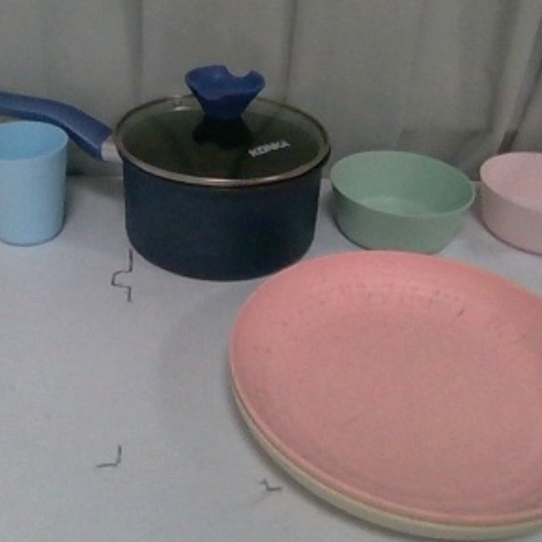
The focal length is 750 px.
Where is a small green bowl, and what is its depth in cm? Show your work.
Location: (425, 189)
Edge pixels: (333, 195), (469, 207)
Span in pixels = sqrt((469 - 333)^2 + (207 - 195)^2) = 137 px
Physical span: about 10.9 cm
Depth = focal length * physical span / span in pixels = 750 * 10.9 / 137 = 59.7 cm
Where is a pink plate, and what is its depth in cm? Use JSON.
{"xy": [402, 380], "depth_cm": 46.4}
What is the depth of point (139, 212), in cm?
57.8
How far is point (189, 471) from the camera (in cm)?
41.3
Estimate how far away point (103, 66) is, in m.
0.641
